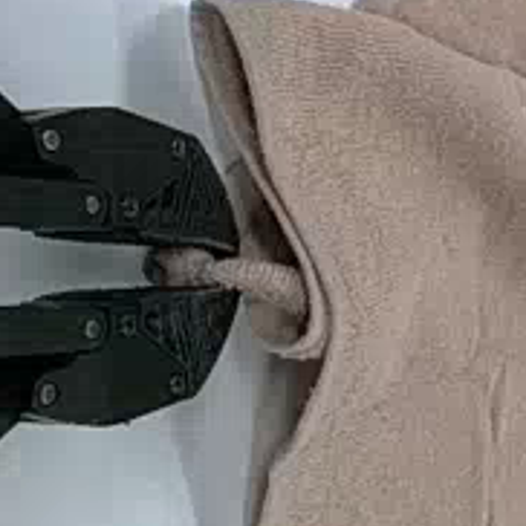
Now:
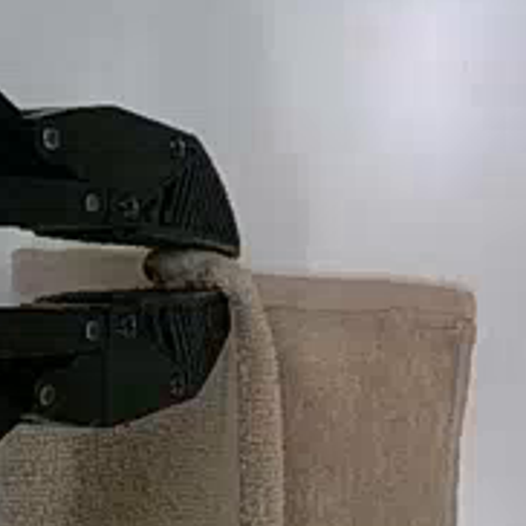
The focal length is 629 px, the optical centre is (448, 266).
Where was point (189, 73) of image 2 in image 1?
out of view
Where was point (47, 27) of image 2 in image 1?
out of view
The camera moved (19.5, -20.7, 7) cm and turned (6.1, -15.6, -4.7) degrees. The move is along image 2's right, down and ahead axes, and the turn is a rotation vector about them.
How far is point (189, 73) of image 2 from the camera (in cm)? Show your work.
In image 1: out of view, so can't triangulate
Estimated depth ≈ 25.1 cm
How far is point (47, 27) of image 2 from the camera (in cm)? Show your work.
In image 1: out of view, so can't triangulate
Estimated depth ≈ 22.1 cm
